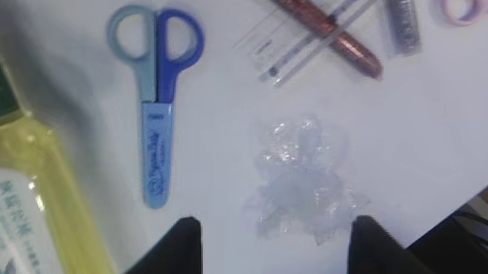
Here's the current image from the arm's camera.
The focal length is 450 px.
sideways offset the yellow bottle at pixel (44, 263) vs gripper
Estimate: 4.3 inches left.
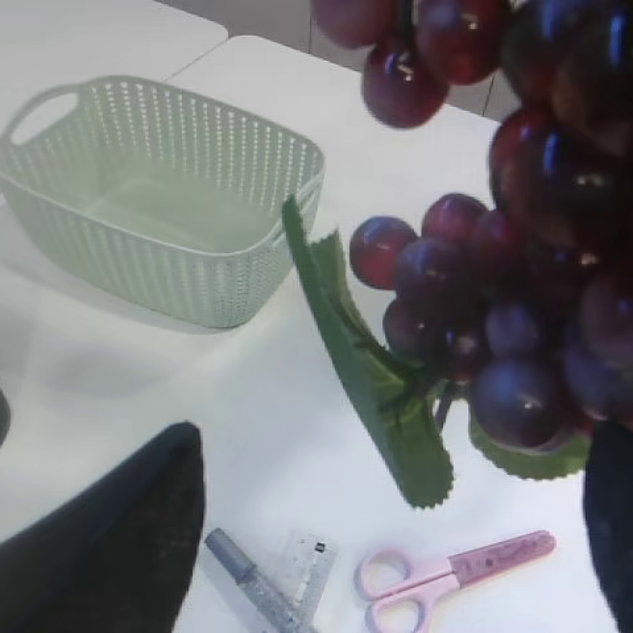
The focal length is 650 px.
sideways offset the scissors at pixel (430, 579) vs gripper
Estimate: 0.9 inches right.
